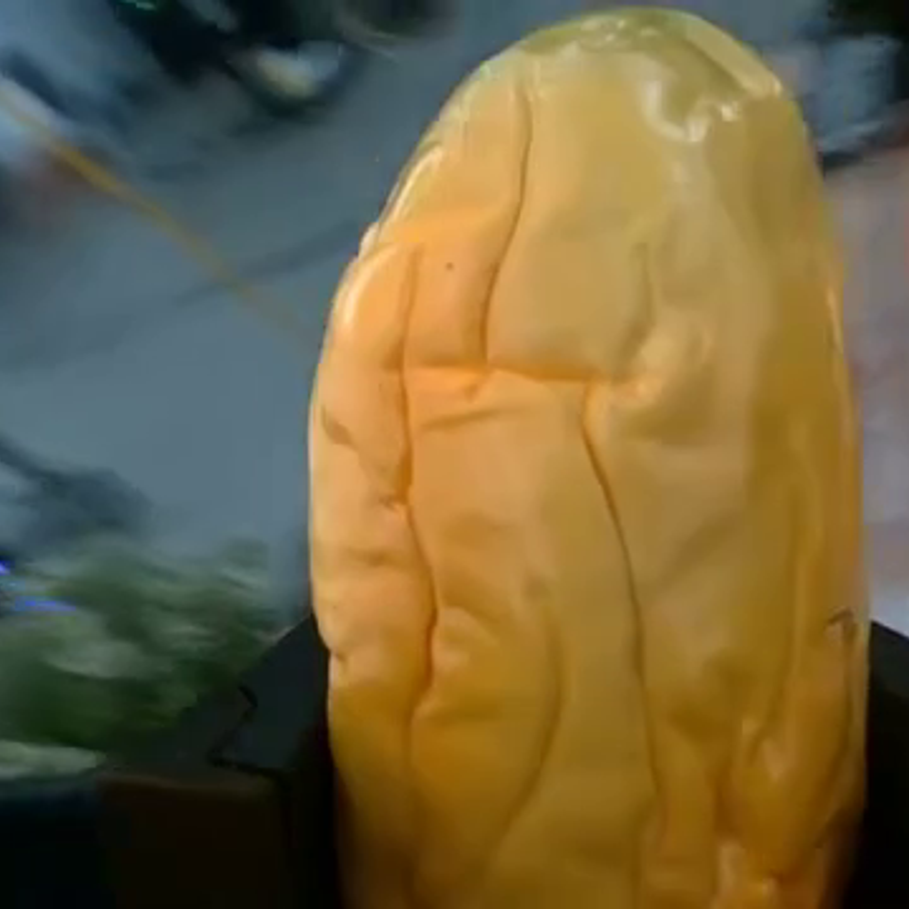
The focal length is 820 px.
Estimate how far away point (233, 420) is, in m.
2.80
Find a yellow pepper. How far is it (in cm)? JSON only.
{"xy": [592, 609], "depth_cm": 6.4}
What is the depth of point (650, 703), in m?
0.06
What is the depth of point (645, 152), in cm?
6.8
